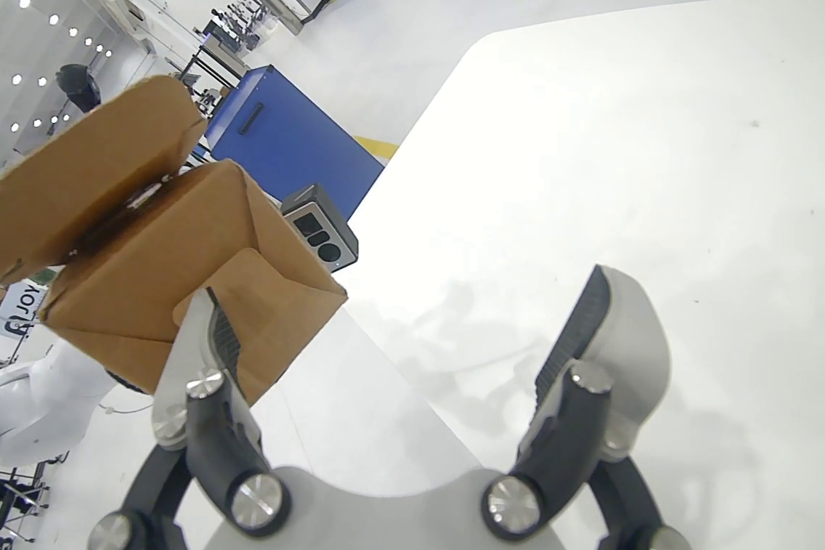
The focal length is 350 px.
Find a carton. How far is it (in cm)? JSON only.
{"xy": [145, 248], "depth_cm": 11.7}
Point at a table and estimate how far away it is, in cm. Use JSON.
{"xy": [596, 153], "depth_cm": 41.3}
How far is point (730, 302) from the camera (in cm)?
27.0
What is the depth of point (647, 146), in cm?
37.6
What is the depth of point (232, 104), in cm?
143.6
